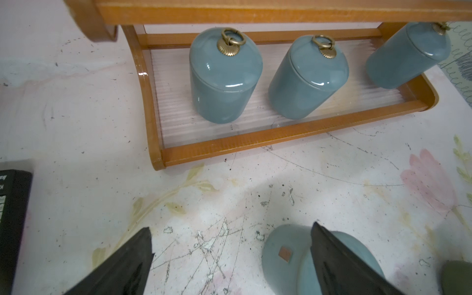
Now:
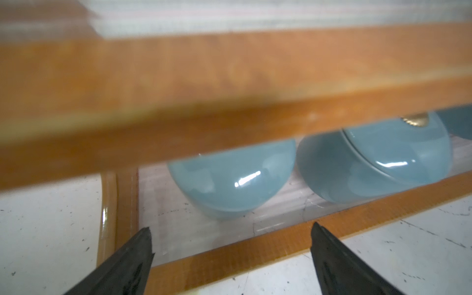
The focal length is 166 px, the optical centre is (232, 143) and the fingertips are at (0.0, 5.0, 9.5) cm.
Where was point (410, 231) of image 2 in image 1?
[337, 142]
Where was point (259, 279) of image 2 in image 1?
[240, 161]
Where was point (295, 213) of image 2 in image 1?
[266, 126]
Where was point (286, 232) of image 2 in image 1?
[258, 133]
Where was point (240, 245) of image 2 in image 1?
[229, 138]
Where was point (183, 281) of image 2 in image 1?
[196, 152]
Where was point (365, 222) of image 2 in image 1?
[306, 130]
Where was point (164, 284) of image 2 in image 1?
[185, 153]
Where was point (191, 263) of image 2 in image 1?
[200, 144]
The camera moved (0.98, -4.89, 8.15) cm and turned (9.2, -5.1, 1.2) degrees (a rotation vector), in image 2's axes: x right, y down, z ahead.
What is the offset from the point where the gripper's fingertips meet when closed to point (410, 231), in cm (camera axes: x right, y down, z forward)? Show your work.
Same point in image 1: (337, 142)
Lens distortion: small, but non-square pixels can throw off triangulation
Depth ≈ 17.5 cm
Right of the camera ≈ 18.8 cm
Down from the camera ≈ 8.7 cm
From the fingertips = (right, down, depth) - fingertips = (18.8, 8.7, 17.5) - (0.0, 5.0, 9.5) = (18.8, 3.7, 8.0) cm
Between the fingers? no
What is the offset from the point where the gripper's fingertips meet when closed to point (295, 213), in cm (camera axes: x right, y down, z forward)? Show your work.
Same point in image 1: (266, 126)
Lens distortion: small, but non-square pixels can throw off triangulation
Depth ≈ 16.8 cm
Right of the camera ≈ 6.4 cm
Down from the camera ≈ 6.6 cm
From the fingertips = (right, down, depth) - fingertips = (6.4, 6.6, 16.8) - (0.0, 5.0, 9.5) = (6.4, 1.6, 7.3) cm
Between the fingers? no
